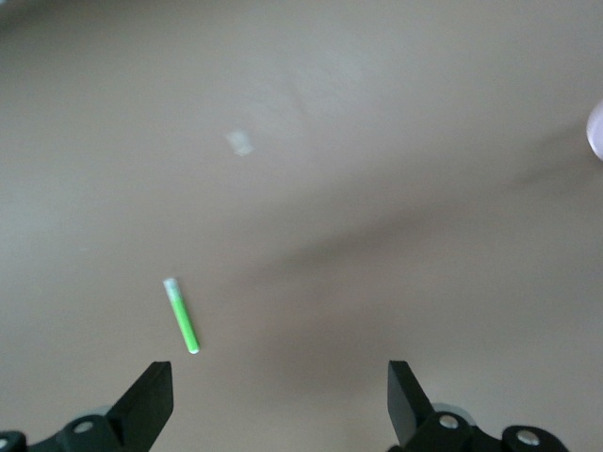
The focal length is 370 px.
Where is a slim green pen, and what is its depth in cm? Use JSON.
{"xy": [171, 284], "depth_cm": 55.4}
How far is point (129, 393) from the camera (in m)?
0.119
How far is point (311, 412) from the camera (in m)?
0.572
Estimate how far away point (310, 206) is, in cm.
53.5
